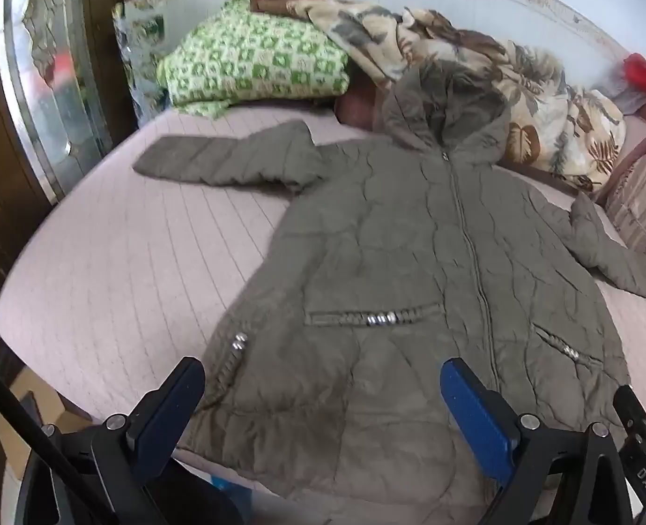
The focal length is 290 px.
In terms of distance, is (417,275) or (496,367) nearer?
(496,367)

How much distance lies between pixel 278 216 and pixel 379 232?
0.485ft

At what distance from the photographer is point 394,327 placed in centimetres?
25.8

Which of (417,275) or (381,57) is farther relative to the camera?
(381,57)

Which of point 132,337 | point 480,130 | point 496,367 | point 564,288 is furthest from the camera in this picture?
point 480,130

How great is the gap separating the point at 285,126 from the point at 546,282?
18.74 inches

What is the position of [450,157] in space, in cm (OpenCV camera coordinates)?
(26.3, -21.9, 52.7)

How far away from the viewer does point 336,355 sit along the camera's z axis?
0.782 ft

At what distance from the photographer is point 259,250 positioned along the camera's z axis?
1.177 feet

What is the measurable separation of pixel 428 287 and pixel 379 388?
0.411 feet

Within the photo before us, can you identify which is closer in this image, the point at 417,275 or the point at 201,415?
the point at 201,415

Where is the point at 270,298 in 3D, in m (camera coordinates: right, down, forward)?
(-0.052, 0.035, 0.277)

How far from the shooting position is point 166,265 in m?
0.33

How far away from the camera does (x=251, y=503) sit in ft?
1.40

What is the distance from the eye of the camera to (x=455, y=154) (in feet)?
1.72

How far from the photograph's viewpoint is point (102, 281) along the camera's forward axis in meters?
0.30

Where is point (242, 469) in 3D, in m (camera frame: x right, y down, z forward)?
(-0.061, 0.155, 0.170)

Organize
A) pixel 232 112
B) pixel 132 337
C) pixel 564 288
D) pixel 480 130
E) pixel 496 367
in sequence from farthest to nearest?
pixel 232 112, pixel 480 130, pixel 564 288, pixel 132 337, pixel 496 367

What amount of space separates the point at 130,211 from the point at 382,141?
49.0cm

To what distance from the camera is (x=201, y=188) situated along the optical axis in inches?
17.44

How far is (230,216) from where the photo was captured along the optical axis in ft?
1.31

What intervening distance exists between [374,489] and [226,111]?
0.81 m

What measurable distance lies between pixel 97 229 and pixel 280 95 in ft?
1.65
